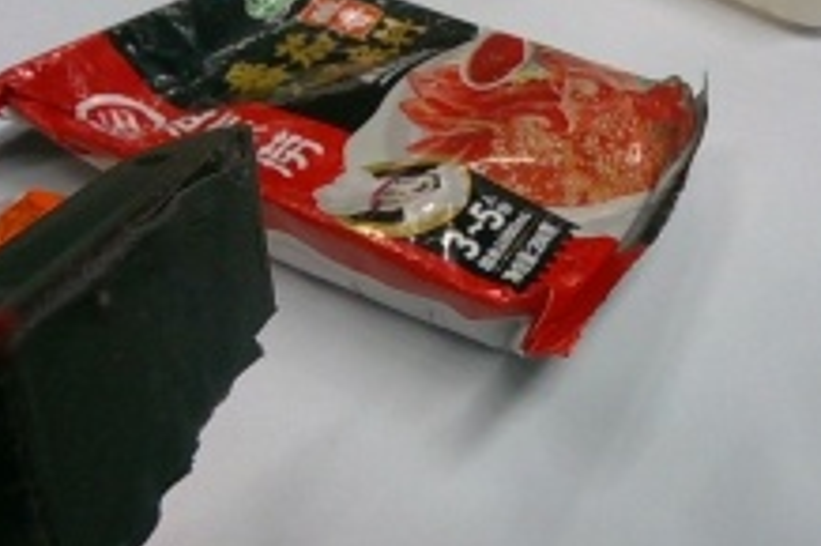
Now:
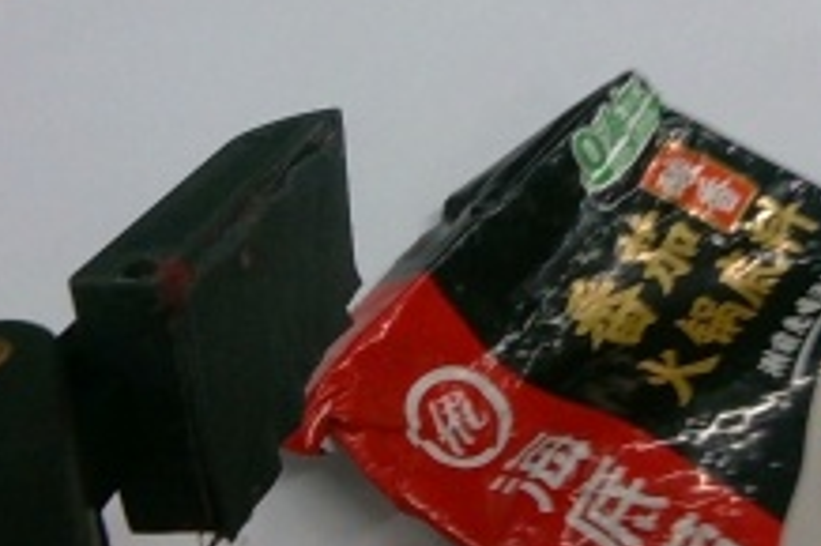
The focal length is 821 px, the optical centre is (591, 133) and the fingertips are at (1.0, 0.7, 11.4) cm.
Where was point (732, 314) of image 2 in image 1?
[350, 69]
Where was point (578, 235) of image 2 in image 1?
[239, 38]
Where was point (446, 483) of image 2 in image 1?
[103, 141]
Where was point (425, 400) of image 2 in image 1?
[95, 109]
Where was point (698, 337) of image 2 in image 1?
[320, 79]
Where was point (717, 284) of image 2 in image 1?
[344, 59]
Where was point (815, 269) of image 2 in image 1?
[418, 47]
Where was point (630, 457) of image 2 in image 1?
[246, 112]
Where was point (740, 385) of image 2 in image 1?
[340, 86]
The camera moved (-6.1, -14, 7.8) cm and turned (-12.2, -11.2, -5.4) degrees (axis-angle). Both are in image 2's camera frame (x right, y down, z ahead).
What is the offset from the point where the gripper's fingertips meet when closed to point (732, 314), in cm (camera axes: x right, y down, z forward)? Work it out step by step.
In image 1: (350, 69)
Lens distortion: small
With the camera's turn undone = (350, 69) rotated by (12.2, 11.2, 5.4) degrees = (526, -123)
Parallax in y = -123 - 314 = -437 px
Pixels from centre = -123 - 133 = -256 px
Depth = (focal length * move down - pixels from centre * move ahead) / parallax = (821 * (-14) - (-256) * 7.8) / (-437) = (-11494 - (-1996.8)) / (-437) = -9497.2 / (-437) = 21.7 cm
Right of the camera = (x - centre x) * depth / focal length = (732 - 591) * 21.7 / 821 = 3.7 cm
Down from the camera = (y - centre y) * depth / focal length = (314 - 133) * 21.7 / 821 = 4.8 cm
Offset = (right, down, depth) - fingertips = (3.7, 4.8, 21.7) - (1.0, 0.7, 11.4) = (2.7, 4.1, 10.3) cm
If I closed now, would that point be between the fingertips? no
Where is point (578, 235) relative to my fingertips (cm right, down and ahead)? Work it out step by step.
In image 1: (239, 38)
Lens distortion: small
With the camera's turn undone = (239, 38) rotated by (12.2, 11.2, 5.4) degrees = (422, -161)
Parallax in y = -161 - 235 = -396 px
Pixels from centre = -161 - 133 = -294 px
Depth = (focal length * move down - pixels from centre * move ahead) / parallax = (821 * (-14) - (-294) * 7.8) / (-396) = (-11494 - (-2293.2)) / (-396) = -9200.8 / (-396) = 23.2 cm
Right of the camera = (x - centre x) * depth / focal length = (578 - 591) * 23.2 / 821 = -0.4 cm
Down from the camera = (y - centre y) * depth / focal length = (235 - 133) * 23.2 / 821 = 2.9 cm
Offset = (right, down, depth) - fingertips = (-0.4, 2.9, 23.2) - (1.0, 0.7, 11.4) = (-1.4, 2.2, 11.8) cm
If I closed now, would that point be between the fingertips? no
